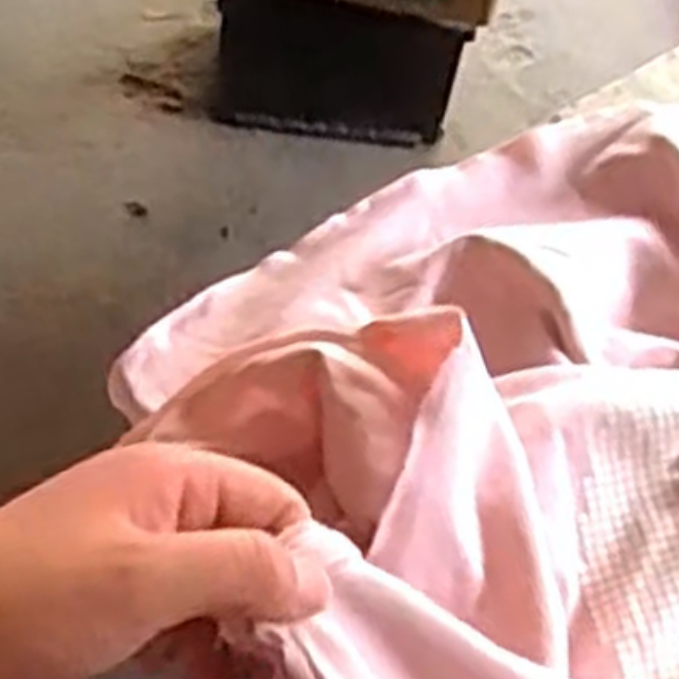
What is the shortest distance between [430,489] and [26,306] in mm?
677

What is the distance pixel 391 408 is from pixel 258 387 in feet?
0.195

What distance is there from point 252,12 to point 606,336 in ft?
2.213

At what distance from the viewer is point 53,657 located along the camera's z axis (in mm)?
317

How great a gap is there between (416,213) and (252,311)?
9.6 centimetres

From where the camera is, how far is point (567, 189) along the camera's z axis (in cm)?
65.1

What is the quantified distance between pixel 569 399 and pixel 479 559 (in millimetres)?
89

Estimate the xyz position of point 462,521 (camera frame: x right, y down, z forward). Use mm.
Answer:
(44, 65, 473)

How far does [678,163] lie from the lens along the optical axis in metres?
0.626

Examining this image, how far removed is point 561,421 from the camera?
20.40 inches

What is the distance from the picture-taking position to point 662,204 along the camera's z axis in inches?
24.59

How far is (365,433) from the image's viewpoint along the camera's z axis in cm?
48.3

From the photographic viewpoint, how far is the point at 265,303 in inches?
23.51

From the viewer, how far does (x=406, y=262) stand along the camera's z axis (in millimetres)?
608

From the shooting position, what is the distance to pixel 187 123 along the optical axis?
3.995ft

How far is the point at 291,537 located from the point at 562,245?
281 millimetres

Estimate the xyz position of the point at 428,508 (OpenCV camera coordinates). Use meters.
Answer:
(0.031, 0.059, 0.466)

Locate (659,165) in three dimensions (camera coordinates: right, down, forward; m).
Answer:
(0.158, -0.086, 0.632)
